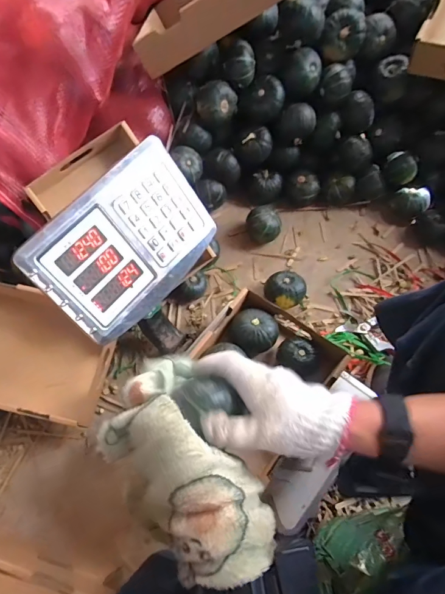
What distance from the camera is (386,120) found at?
0.886m

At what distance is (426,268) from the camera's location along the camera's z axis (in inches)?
35.57

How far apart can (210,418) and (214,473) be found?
0.047 meters

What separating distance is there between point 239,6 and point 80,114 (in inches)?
13.37

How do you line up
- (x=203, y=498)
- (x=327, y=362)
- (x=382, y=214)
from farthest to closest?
1. (x=382, y=214)
2. (x=327, y=362)
3. (x=203, y=498)

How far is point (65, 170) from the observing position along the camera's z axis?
2.382ft

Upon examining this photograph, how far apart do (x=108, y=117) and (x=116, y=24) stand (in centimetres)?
15.1

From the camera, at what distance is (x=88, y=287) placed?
47.7 cm

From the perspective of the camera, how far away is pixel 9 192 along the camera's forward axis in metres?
0.723

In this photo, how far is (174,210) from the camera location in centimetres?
53.5

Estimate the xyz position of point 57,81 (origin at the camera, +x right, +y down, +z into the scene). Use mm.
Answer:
(-305, -391, 729)

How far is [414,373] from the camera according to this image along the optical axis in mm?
440

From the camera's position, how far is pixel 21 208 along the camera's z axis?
0.736 m

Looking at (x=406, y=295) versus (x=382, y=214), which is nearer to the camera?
(x=406, y=295)

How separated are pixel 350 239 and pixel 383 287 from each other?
0.136m

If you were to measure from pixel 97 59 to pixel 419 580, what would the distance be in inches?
35.91

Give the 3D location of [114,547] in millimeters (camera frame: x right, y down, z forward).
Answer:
(-189, 439, 617)

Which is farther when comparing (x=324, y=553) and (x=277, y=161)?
(x=277, y=161)

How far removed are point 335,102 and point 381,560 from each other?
0.832 m

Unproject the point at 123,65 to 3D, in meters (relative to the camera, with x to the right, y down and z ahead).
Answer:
(-0.213, -0.484, 0.854)

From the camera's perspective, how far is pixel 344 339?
0.812 meters

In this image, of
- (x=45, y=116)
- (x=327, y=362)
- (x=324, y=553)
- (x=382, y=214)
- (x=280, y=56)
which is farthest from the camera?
(x=382, y=214)

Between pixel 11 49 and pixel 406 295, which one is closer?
pixel 406 295
